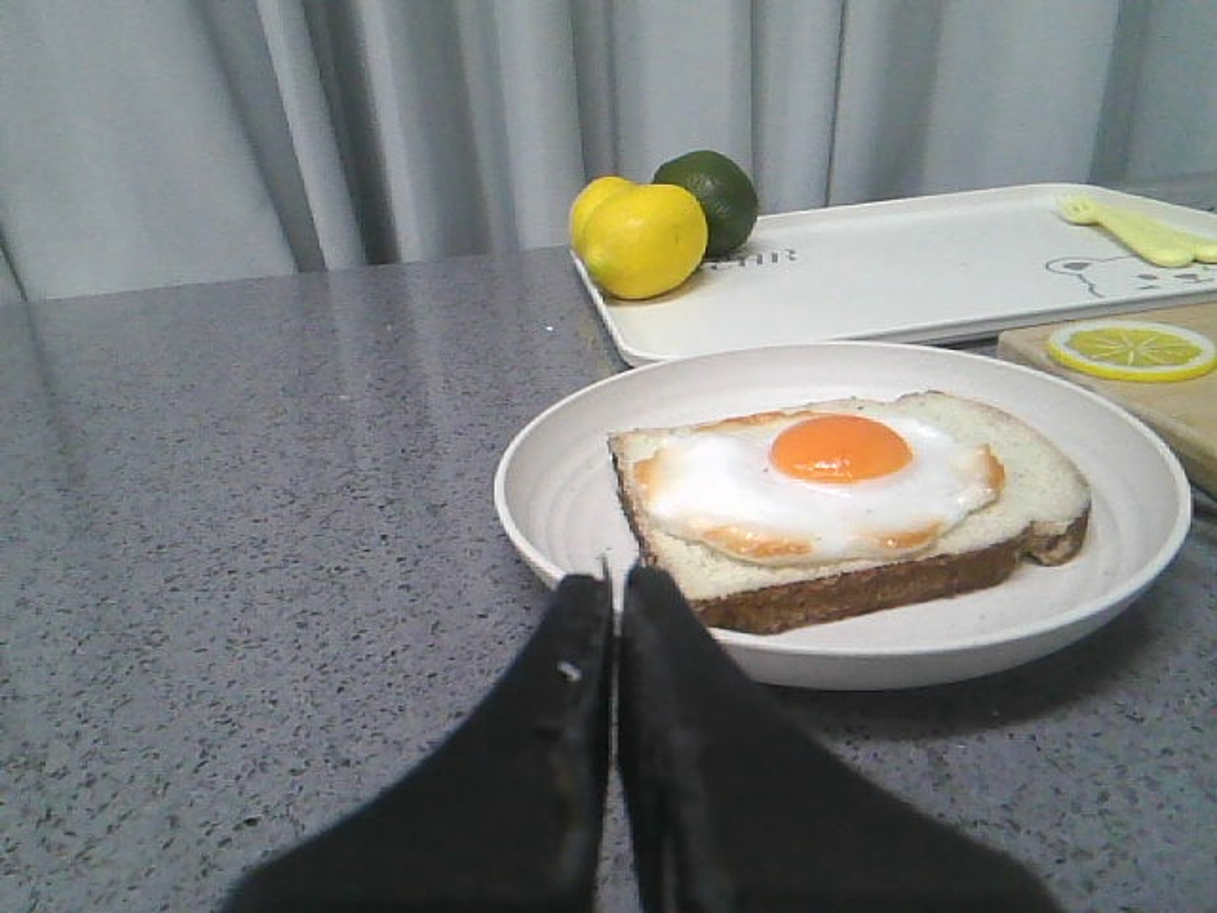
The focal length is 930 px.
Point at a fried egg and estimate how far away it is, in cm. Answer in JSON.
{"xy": [830, 485], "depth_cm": 27.0}
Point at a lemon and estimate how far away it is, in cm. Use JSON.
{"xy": [643, 236], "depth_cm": 51.4}
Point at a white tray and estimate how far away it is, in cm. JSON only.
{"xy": [947, 267], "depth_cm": 55.6}
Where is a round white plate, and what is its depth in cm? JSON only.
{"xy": [556, 485], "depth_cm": 31.3}
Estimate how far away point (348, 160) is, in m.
0.686
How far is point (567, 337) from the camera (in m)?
0.498
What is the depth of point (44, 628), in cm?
28.4
